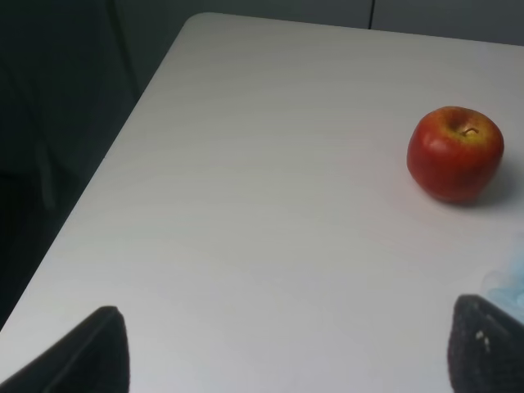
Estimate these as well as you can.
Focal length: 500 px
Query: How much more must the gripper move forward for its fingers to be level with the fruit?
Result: Moving straight along its axis, the tool tip reaches the level of the fruit after 295 mm.
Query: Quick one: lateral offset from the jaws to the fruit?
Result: The lateral shift required before the jaws line up with the fruit is 155 mm to the right.
